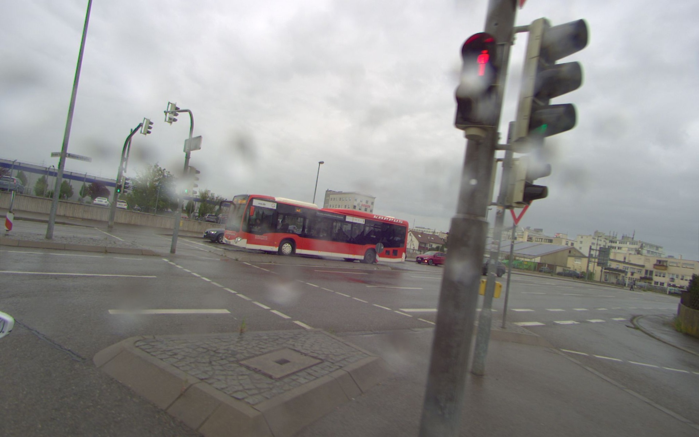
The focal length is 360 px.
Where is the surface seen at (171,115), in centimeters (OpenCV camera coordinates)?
(-801, -485, 1605)

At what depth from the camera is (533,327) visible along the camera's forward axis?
960 cm

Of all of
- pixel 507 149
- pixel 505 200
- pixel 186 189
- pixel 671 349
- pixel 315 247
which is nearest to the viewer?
pixel 507 149

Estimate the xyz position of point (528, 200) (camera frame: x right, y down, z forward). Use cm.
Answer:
(222, -33, 449)

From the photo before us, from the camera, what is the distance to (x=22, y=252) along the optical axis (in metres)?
8.93

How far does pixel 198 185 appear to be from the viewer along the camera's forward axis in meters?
14.4

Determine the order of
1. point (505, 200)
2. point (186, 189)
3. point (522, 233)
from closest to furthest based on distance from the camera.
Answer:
point (505, 200)
point (522, 233)
point (186, 189)

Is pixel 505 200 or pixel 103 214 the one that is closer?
pixel 505 200

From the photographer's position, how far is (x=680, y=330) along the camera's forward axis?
1410 cm

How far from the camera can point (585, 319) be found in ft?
43.3

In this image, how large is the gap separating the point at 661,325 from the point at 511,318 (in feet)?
34.7

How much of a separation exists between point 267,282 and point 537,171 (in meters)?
7.68

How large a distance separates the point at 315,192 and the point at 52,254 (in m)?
26.4

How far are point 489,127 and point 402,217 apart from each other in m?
19.1

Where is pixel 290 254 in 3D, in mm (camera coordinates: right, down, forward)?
(-3299, 1351, 19479)

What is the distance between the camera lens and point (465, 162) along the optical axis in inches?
103

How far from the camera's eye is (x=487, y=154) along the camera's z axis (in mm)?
2572

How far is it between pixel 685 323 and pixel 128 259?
19567mm

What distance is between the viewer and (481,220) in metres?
2.52

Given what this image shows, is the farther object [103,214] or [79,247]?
[103,214]

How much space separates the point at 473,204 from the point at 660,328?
16.6 meters

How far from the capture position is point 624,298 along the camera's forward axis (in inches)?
1143

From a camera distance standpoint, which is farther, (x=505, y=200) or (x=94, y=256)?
(x=94, y=256)
